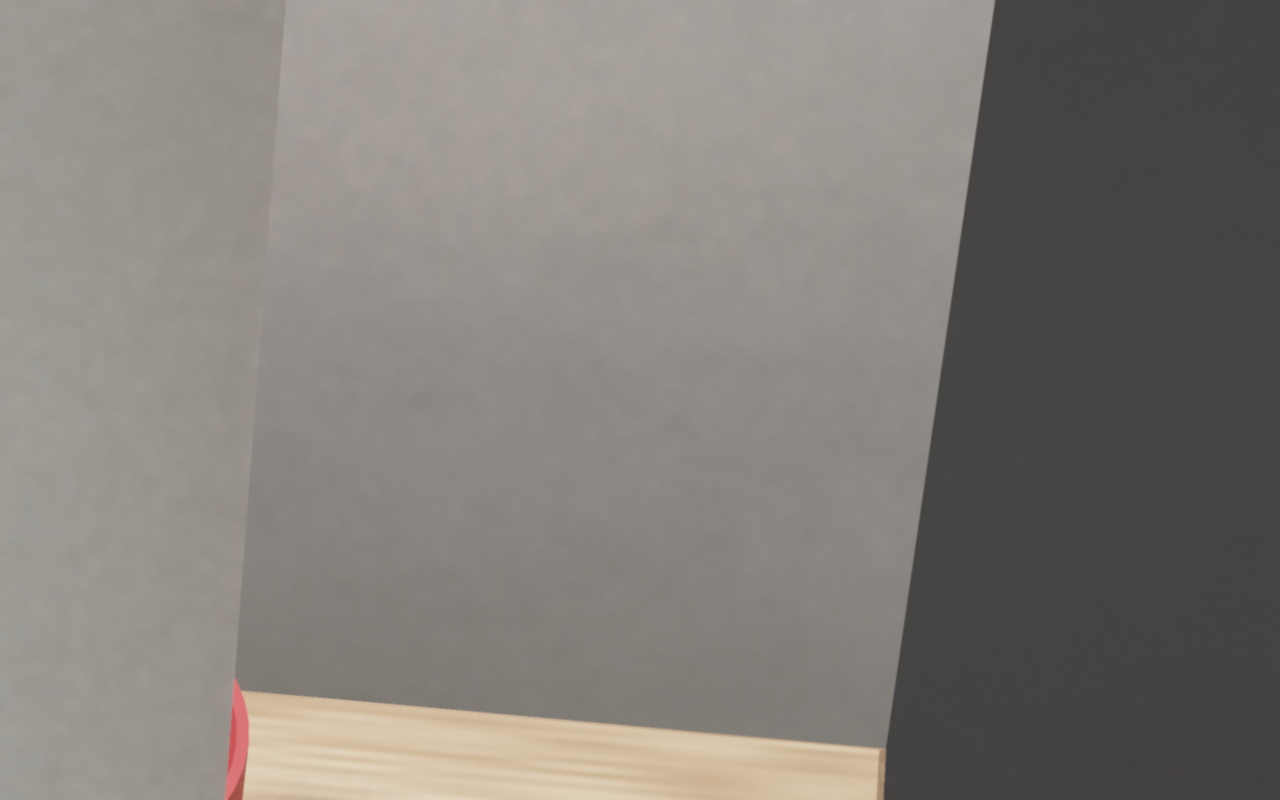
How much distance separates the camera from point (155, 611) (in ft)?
1.193

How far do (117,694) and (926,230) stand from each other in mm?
539

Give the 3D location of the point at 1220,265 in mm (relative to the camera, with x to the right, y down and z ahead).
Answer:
(371, -86, 1991)

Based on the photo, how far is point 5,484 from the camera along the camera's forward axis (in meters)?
0.339

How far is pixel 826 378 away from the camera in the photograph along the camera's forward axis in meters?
0.937

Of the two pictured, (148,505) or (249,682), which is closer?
(148,505)

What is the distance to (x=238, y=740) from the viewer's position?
753mm

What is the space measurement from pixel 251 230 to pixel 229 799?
427 millimetres

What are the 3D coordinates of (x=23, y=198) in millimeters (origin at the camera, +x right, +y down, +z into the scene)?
(-61, -20, 309)

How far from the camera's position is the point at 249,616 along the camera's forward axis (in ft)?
3.490

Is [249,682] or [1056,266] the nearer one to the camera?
[249,682]

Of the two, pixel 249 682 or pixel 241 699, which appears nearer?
pixel 241 699

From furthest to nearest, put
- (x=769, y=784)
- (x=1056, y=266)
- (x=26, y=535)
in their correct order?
(x=1056, y=266), (x=769, y=784), (x=26, y=535)

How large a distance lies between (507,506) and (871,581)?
0.121 metres

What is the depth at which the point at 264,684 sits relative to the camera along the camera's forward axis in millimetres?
1095

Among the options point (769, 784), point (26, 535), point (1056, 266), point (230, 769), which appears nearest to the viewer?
point (26, 535)

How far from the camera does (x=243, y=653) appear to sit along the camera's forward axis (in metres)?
1.082

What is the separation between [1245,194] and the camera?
79.97 inches

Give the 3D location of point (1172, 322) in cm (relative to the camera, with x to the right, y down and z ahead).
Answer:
(33.5, -4.9, 196.0)

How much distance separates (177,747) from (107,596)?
3.7cm

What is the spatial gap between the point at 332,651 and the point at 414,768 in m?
0.238

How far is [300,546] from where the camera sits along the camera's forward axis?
3.377ft

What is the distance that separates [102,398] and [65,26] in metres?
0.052
